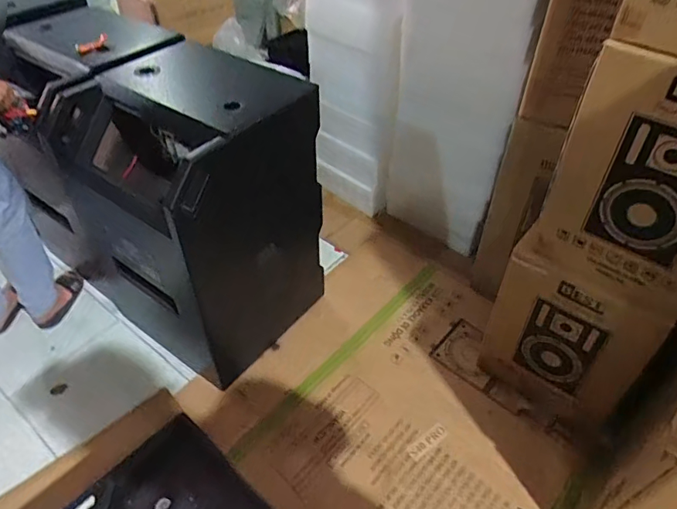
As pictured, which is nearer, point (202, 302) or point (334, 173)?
point (202, 302)

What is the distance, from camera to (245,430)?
1522mm

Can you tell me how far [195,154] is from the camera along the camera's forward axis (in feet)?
3.488

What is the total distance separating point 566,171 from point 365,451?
0.953 metres

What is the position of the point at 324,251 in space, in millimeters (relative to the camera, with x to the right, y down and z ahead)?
(-58, -15, 2009)

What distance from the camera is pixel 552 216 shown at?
1256 mm

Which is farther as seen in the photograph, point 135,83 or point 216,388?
point 216,388

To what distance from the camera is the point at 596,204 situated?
1.140m

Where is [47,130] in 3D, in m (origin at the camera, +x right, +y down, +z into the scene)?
(-0.757, -0.323, 1.299)

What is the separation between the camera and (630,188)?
1060mm

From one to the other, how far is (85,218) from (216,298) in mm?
471

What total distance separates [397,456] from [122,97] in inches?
49.44

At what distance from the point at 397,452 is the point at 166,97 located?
1172 mm

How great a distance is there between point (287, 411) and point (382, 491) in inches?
13.82

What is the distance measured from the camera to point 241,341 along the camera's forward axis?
5.157 ft

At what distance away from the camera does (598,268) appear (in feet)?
3.838

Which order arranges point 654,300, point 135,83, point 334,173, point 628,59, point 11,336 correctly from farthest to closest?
point 334,173 > point 11,336 > point 135,83 > point 654,300 > point 628,59

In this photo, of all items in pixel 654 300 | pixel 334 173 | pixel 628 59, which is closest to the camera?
pixel 628 59

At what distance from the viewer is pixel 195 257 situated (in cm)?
124.5

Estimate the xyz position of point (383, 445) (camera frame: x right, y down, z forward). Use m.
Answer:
(0.134, 0.567, 1.501)

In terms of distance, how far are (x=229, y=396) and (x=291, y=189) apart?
70.7 centimetres

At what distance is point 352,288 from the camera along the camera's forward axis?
202.5 cm

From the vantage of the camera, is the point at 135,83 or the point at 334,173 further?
the point at 334,173
